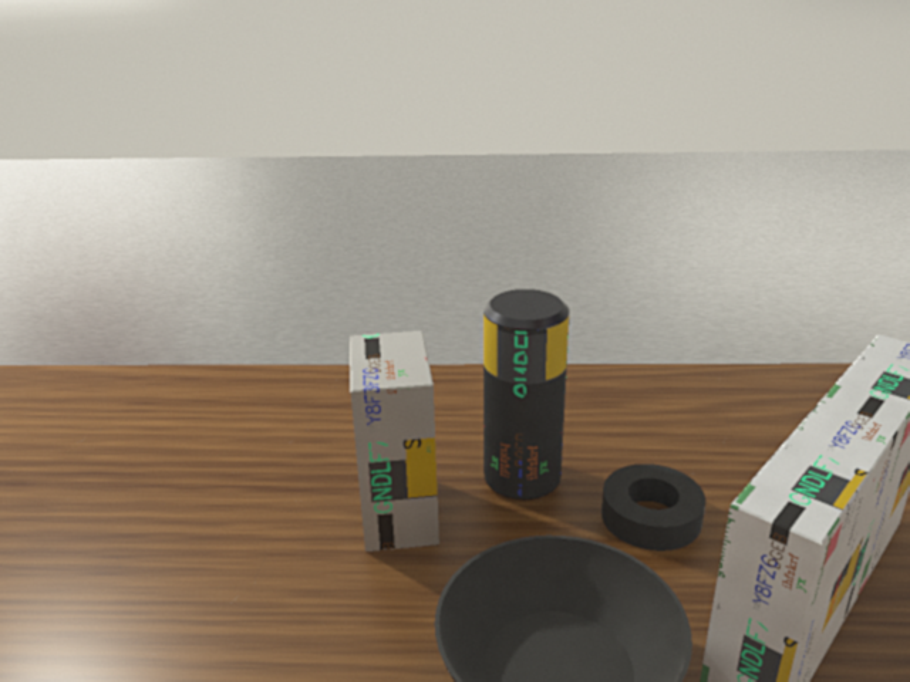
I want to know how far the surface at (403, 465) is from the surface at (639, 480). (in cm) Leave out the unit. 16.1
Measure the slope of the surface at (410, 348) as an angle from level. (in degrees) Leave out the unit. 0
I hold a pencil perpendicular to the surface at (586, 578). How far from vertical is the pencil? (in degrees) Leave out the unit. 53
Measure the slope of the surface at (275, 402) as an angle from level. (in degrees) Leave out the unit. 0
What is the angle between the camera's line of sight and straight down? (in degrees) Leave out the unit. 62
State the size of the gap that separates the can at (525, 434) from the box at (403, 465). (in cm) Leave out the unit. 3.7
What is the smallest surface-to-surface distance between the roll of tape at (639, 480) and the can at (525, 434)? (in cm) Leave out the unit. 3.2
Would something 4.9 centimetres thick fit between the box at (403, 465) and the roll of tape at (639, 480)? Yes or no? yes
